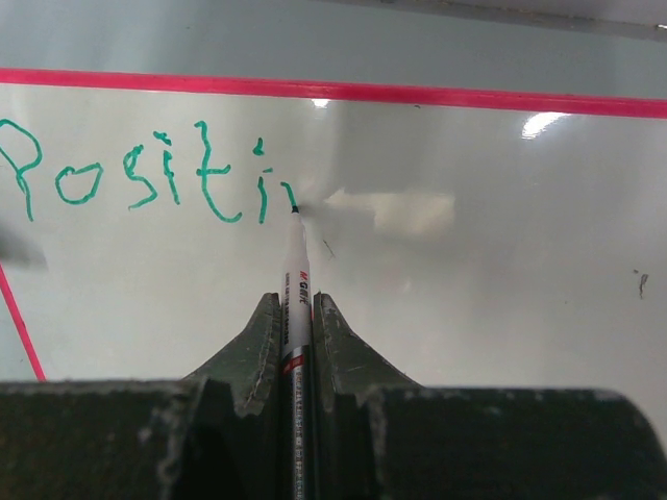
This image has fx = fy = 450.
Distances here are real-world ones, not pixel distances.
> How far is the spot at pixel <241, 360> to the spot at pixel <204, 311>? Roughly is fine.
148 millimeters
> Report the depth value at the spot at pixel <377, 60>. Roughly is fine.
449 millimeters
> What distance separates the spot at pixel <393, 134> from the camera? Roughly is fine.
170 millimeters
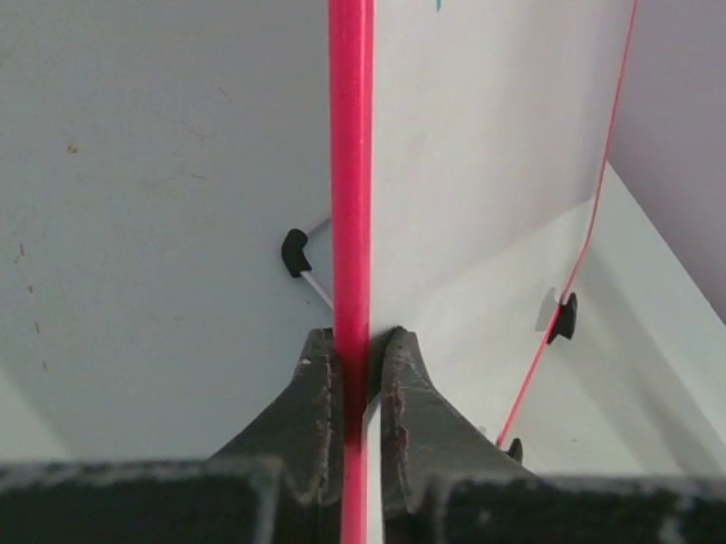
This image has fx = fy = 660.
> How far is the spot at pixel <428, 22> to the spot at pixel <75, 89>? Roughly is fine.
234 millimeters
> Report the depth value at the spot at pixel <40, 191>. Roughly is fine.
263 millimeters
> What distance separates the spot at pixel <75, 89> from the camera? Roughly is fine.
299 millimeters
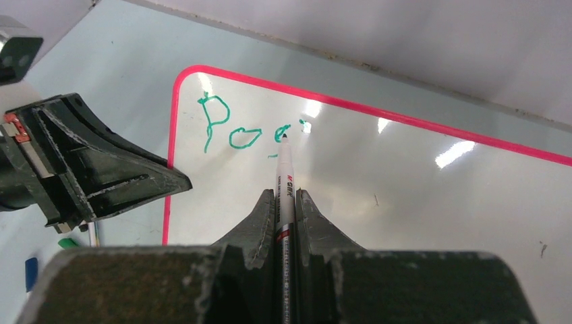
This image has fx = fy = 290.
> How far is the spot at pixel <295, 208> to the spot at pixel <42, 65>? Roughly is fine.
652 millimeters
> Report the depth value at the spot at pixel <413, 86>. Roughly is fine.
534 millimeters
> What distance separates the spot at pixel <239, 159> from the camera? Roughly is fine.
248 millimeters
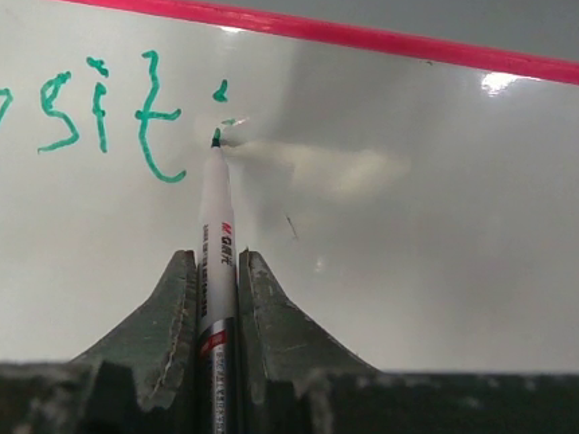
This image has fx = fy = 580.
> How far is the spot at pixel <151, 2> to the spot at pixel <282, 301>? Roughly is fine.
110 millimeters
> Report the depth value at the spot at pixel <405, 114>. Roughly is fine.
177 millimeters
> What distance separates the spot at pixel <160, 378> from the camera? Roughly is fine.
71 millimeters
